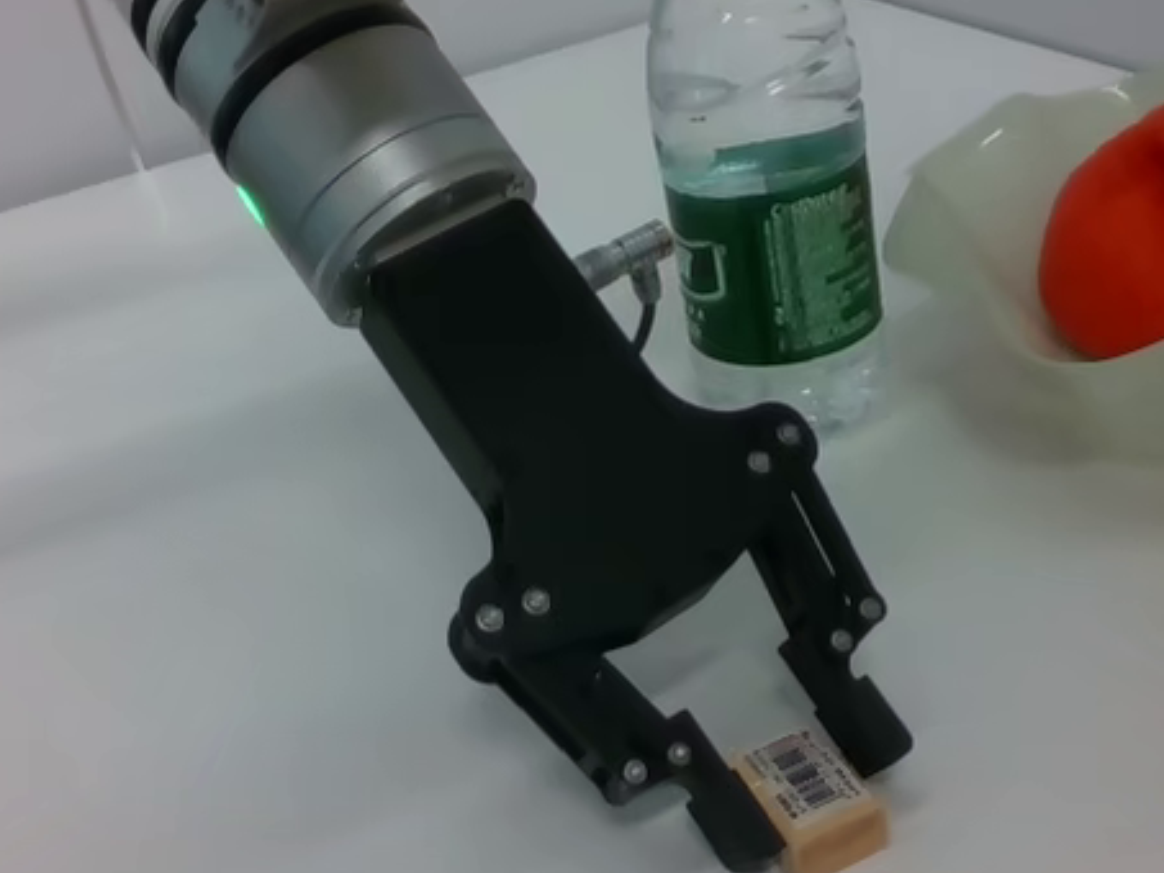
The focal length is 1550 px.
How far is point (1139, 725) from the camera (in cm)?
33.8
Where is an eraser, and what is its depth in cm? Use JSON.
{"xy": [815, 799], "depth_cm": 31.7}
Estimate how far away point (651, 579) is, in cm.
29.6
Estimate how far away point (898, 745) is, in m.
0.331
